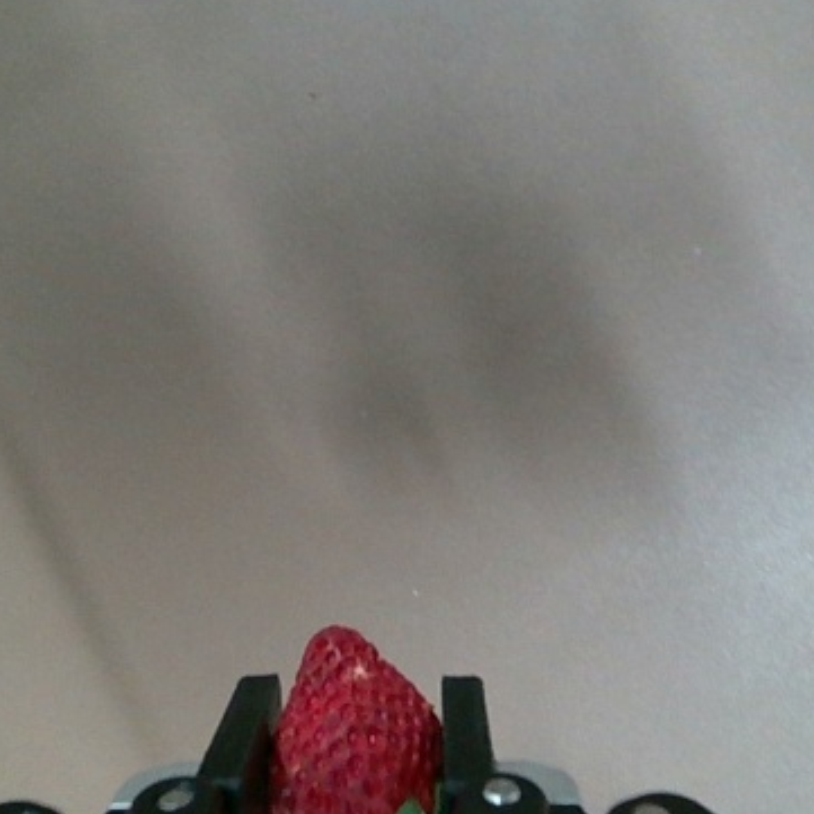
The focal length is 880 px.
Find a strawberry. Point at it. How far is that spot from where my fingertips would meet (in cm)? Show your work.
Where the fingertips would meet: at (360, 722), depth: about 16.4 cm
Strawberry: at (352, 756), depth: about 13.0 cm
Ahead = object depth - fingertip depth = 13.0 - 16.4 = -3.4 cm
Right of the fingertips: about 0.1 cm
Down from the fingertips: about -0.7 cm
Distance = sqrt(ahead^2 + right^2 + down^2) = sqrt((-3.4)^2 + 0.1^2 + (-0.7)^2) = 3.5 cm
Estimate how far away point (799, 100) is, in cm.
21.5
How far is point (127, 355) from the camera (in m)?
0.270
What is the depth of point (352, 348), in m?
0.251
